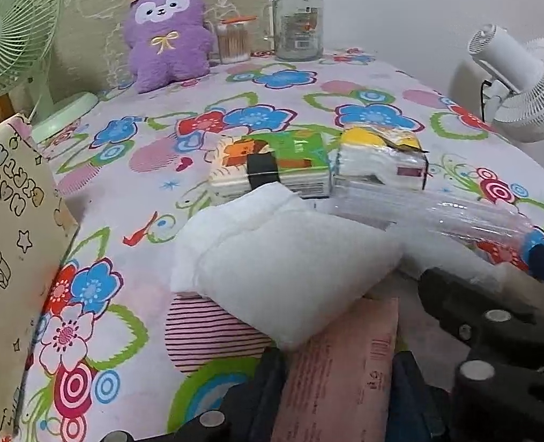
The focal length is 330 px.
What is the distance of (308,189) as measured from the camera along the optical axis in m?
0.19

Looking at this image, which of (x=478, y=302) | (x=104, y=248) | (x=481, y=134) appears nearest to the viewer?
(x=478, y=302)

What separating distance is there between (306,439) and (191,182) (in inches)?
7.37

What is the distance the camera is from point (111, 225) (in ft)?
0.70

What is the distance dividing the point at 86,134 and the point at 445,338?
1.458 feet

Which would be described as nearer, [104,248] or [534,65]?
[104,248]

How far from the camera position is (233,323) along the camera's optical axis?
0.14 meters

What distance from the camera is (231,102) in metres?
0.36

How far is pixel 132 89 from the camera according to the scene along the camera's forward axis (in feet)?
1.68

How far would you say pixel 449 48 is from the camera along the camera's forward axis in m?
0.64

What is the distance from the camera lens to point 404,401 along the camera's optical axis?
0.08 m

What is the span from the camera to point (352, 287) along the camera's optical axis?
12.5 cm

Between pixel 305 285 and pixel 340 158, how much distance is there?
8.3cm

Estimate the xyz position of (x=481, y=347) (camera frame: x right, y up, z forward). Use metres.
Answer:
(0.056, -0.033, 0.071)

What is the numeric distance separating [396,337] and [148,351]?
111mm

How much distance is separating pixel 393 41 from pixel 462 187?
579 mm

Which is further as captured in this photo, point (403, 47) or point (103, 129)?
point (403, 47)

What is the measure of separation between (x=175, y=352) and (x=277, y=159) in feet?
0.39

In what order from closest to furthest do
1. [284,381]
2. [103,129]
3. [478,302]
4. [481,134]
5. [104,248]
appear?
[478,302] → [284,381] → [104,248] → [481,134] → [103,129]

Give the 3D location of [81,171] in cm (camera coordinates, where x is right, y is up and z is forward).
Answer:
(-19.3, 5.6, 29.0)

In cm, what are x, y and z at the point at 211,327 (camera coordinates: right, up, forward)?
(-2.8, -4.6, 14.2)

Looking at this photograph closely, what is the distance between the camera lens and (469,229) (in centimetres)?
14.0

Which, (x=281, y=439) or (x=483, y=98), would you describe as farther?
(x=483, y=98)
